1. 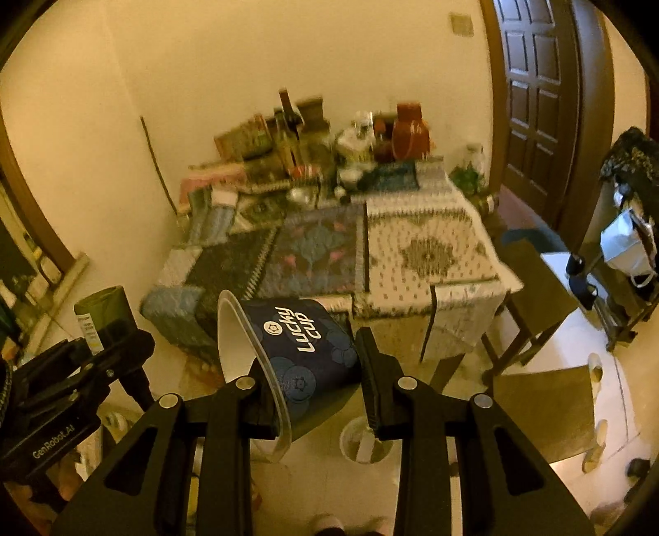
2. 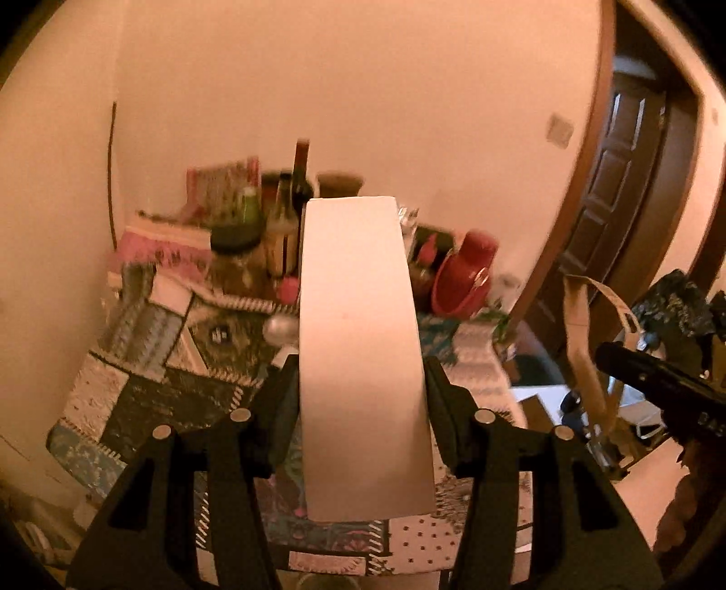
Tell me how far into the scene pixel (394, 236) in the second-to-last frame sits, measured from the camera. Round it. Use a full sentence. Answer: The photo places pixel (394, 236) in the second-to-last frame at a depth of 47 centimetres.
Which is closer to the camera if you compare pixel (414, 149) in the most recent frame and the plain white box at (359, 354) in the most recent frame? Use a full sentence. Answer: For pixel (414, 149) in the most recent frame versus the plain white box at (359, 354) in the most recent frame, closer to the camera is the plain white box at (359, 354) in the most recent frame.
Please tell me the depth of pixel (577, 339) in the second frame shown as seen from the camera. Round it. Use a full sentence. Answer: Relative to the camera, pixel (577, 339) in the second frame shown sits at a depth of 14 centimetres.
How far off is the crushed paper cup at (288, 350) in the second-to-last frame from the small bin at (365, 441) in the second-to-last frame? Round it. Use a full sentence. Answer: The real-world distance between the small bin at (365, 441) in the second-to-last frame and the crushed paper cup at (288, 350) in the second-to-last frame is approximately 90 centimetres.
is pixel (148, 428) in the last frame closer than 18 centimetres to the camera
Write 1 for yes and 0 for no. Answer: 0
